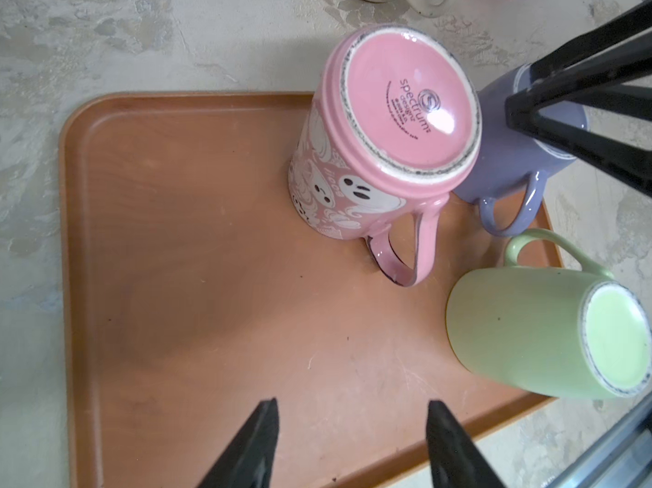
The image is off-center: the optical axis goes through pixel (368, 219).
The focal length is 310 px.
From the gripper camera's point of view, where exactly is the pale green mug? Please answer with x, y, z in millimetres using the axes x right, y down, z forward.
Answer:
106, 66, 189
